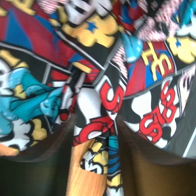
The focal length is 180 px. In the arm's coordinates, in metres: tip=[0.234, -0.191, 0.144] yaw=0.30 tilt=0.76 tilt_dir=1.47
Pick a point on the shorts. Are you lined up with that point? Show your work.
Shorts: at (41, 58)
Where the gripper would land if lowered straight down: (70, 98)
Gap right in the image ≈ -0.034 m
Gap up in the image ≈ 0.052 m
Image right, in the arm's axes = (cos(yaw), sin(yaw)) = (cos(0.30), sin(0.30)) = (0.955, 0.296)
Image up, in the arm's axes = (-sin(yaw), cos(yaw)) = (-0.296, 0.955)
Move = gap right × image right + gap up × image up = -0.034 × (0.955, 0.296) + 0.052 × (-0.296, 0.955) = (-0.048, 0.040) m
Goal = tip + move = (0.234, -0.191) + (-0.048, 0.040) = (0.186, -0.151) m
Length of the move = √((-0.048)² + 0.040²) = 0.062 m
Lined up (within 0.02 m)? 0.062 ≥ 0.02, so no
